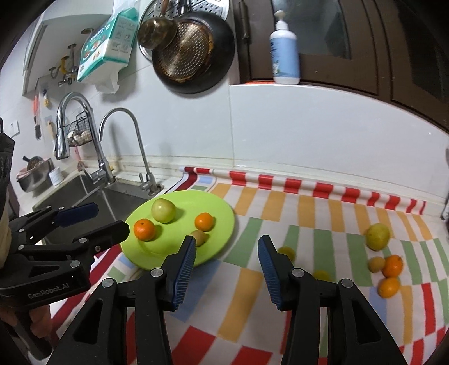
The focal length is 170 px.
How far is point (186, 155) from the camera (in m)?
0.488
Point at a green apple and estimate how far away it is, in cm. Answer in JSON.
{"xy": [163, 210], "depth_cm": 30.8}
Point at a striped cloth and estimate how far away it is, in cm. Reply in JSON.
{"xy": [309, 253], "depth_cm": 24.6}
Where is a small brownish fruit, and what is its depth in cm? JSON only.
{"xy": [201, 236], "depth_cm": 27.0}
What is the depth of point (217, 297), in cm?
20.0
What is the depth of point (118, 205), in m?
0.445
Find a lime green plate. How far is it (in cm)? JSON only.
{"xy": [222, 233], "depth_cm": 28.4}
